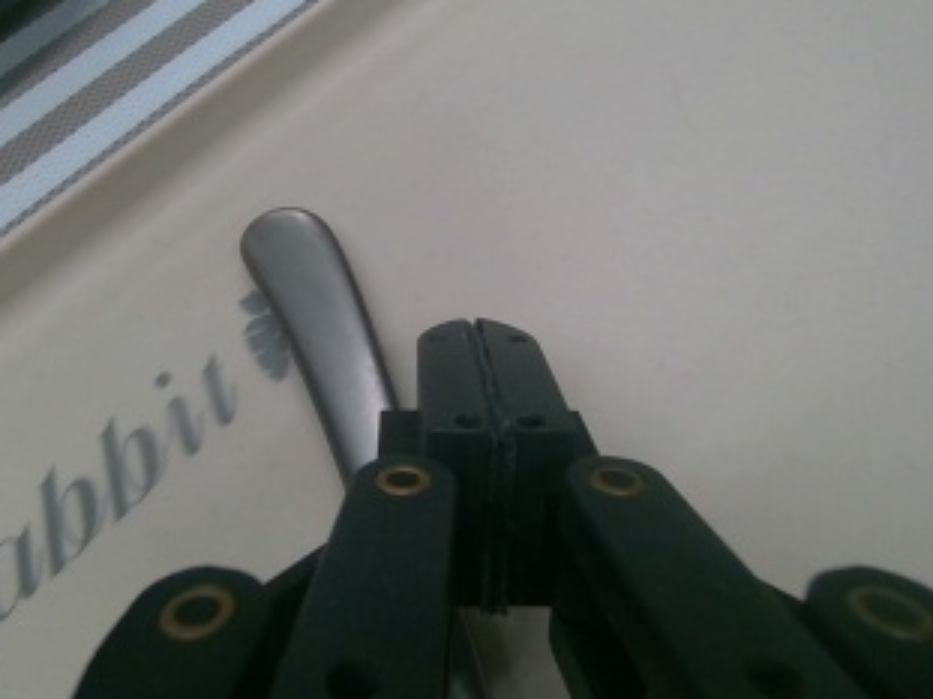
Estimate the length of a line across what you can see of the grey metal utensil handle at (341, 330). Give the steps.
Real size ≈ 1.5 cm
Edges: (294, 352), (368, 318)
Size in pixels = √((368 − 294)² + (352 − 318)²) = 81 px
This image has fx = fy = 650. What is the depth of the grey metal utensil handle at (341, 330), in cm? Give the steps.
Distance from the camera = focal length × real size / size in pixels = 650 × 1.5 / 81 = 12.0 cm
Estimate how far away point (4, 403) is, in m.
0.125
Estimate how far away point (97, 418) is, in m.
0.122
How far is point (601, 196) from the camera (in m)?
0.129
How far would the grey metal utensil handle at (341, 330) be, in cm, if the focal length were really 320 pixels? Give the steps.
Distance from the camera = focal length × real size / size in pixels = 320 × 1.5 / 81 = 5.9 cm
